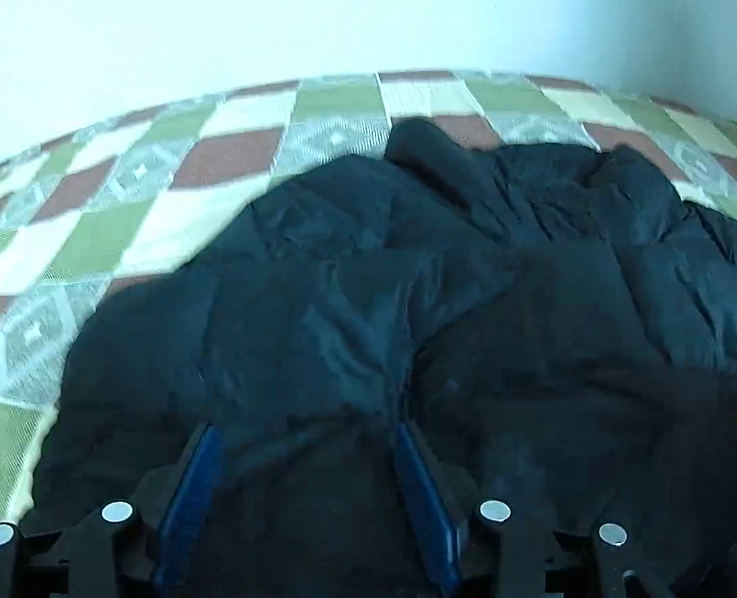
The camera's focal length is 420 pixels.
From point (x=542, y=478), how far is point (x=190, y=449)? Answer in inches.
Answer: 4.4in.
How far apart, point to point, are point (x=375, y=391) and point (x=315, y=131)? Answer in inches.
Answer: 11.8in.
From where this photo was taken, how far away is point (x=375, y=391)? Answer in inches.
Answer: 5.9in.
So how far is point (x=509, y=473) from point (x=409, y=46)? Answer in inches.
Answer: 23.2in.
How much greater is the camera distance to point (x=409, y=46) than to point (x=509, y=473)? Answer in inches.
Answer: 15.9in.
